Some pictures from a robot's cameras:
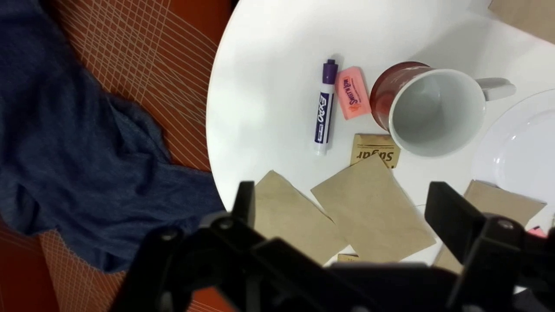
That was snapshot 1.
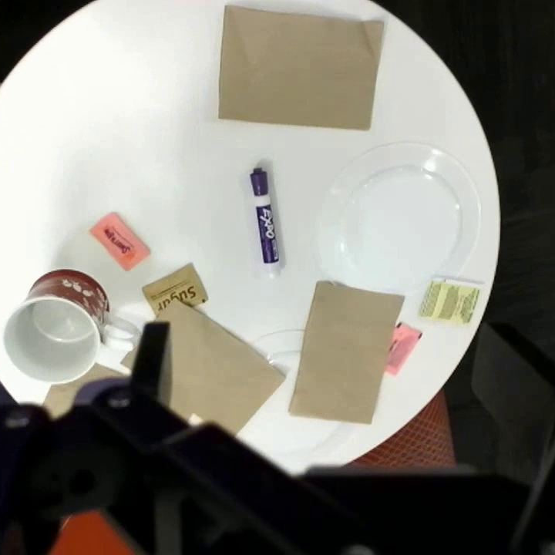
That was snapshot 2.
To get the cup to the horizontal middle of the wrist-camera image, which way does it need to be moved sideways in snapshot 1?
Left
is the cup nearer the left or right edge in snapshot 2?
Left
